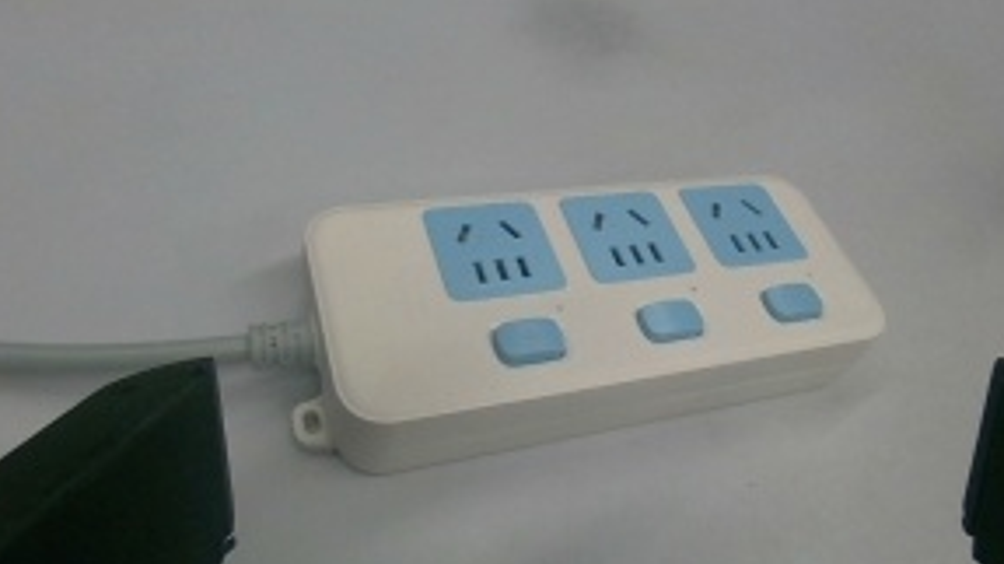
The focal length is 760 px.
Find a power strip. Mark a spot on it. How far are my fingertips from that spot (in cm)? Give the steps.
Where the fingertips would meet: pixel (593, 383), depth: about 11.4 cm
Power strip: pixel (536, 317), depth: about 20.4 cm
Forward = object depth - fingertip depth = 20.4 - 11.4 = 9.0 cm
Right of the fingertips: about -0.7 cm
Down from the fingertips: about -1.2 cm
Total distance = sqrt(forward^2 + right^2 + down^2) = sqrt(9.0^2 + (-0.7)^2 + (-1.2)^2) = 9.1 cm
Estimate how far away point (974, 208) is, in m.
0.327
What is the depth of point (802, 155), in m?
0.322
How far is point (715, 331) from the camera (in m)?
0.213
